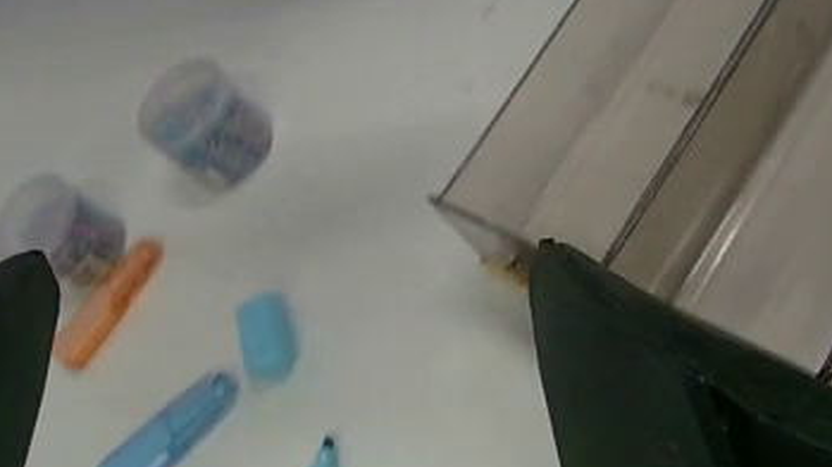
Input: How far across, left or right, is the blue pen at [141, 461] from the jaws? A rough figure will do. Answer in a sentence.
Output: The off-center distance of the blue pen at [141, 461] from the gripper centerline is 84 millimeters left.
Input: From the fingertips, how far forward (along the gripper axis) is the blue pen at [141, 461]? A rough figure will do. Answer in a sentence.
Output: The remaining forward travel before the fingers are even with the blue pen at [141, 461] is 98 millimeters.
